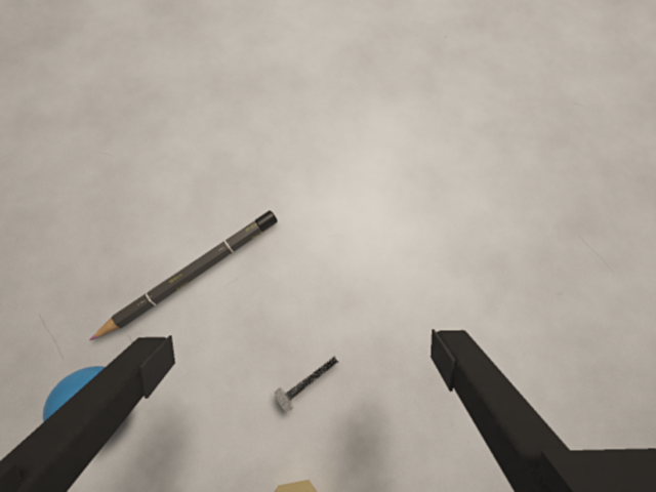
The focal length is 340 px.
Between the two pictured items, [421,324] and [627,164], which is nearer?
[421,324]

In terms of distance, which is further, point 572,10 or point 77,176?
point 572,10

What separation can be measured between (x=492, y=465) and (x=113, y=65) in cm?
38.9

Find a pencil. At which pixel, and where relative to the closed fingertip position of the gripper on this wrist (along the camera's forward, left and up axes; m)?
(187, 274), offset (0.091, 0.080, 0.019)

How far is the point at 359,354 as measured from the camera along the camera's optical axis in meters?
0.22

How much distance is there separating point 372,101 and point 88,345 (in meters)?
0.26

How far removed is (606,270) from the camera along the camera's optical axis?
246 millimetres

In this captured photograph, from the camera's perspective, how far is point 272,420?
0.21m

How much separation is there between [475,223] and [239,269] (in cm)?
17.1

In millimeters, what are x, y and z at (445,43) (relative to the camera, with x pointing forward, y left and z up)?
(293, -100, 173)

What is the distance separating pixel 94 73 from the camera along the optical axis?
0.27m

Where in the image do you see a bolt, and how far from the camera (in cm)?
(301,385), 20.6 cm

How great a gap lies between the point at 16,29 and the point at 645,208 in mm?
509

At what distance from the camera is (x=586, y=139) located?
27.5cm

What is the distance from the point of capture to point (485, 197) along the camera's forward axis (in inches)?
10.09

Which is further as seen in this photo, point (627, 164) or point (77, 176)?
point (627, 164)

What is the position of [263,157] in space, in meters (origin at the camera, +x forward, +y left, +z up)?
(0.255, 0.048, 0.066)

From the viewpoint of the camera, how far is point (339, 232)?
0.24 metres

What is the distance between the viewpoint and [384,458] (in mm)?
206
